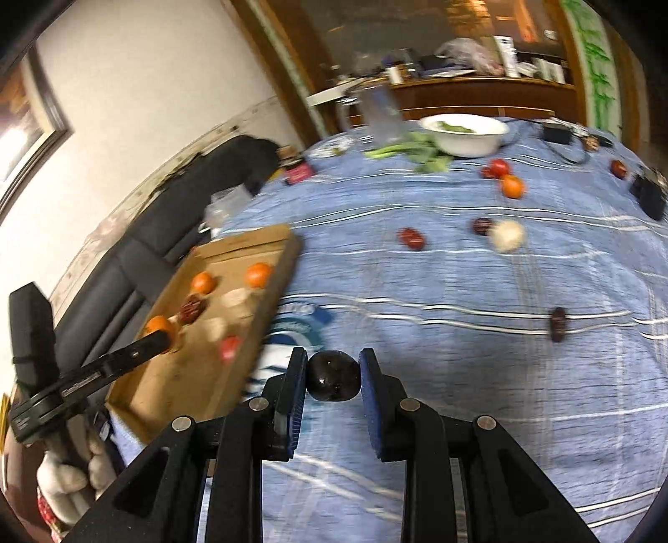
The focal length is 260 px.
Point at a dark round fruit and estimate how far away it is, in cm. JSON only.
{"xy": [333, 376], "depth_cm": 11.2}
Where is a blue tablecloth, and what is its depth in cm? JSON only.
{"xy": [459, 376], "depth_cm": 15.8}
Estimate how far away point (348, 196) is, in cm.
37.9
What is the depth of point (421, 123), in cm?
34.7
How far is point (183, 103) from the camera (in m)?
1.001
